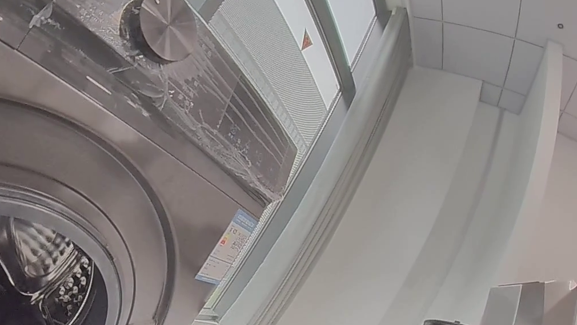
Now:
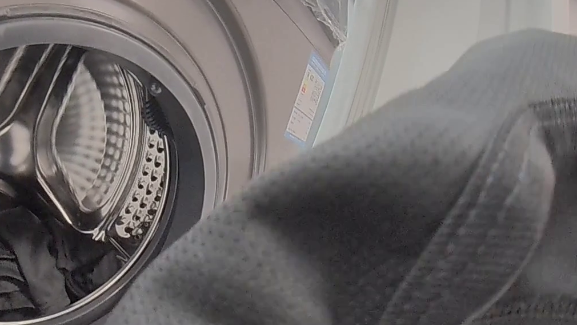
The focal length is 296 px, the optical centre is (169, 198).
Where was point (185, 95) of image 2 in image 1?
[96, 252]
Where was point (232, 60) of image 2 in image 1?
[148, 224]
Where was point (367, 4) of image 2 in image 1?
[359, 116]
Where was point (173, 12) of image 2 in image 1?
[98, 189]
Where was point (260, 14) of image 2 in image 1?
[184, 189]
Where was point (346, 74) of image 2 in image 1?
[322, 182]
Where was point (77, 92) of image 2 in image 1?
hidden
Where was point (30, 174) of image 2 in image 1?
out of view
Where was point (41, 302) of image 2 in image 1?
out of view
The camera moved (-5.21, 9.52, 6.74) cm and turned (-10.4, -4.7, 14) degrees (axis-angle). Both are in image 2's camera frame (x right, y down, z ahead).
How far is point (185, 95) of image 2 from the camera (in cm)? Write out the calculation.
Match in image 1: (96, 252)
Lens distortion: small
With the camera's turn undone = (96, 252) rotated by (10.4, 4.7, -14) degrees = (131, 210)
Parallax in y = 210 − 95 = 115 px
Pixels from centre = 210 − 198 = 12 px
Depth = (focal length × move down − pixels from centre × move ahead) / parallax = (296 × 9.52 − 12 × 6.74) / 115 = (2817.92 − 80.88) / 115 = 2737.04 / 115 = 23.8 cm
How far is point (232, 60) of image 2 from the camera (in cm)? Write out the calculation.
Match in image 1: (148, 224)
Lens distortion: too large to triangulate
Depth by eye ≈ 24.8 cm
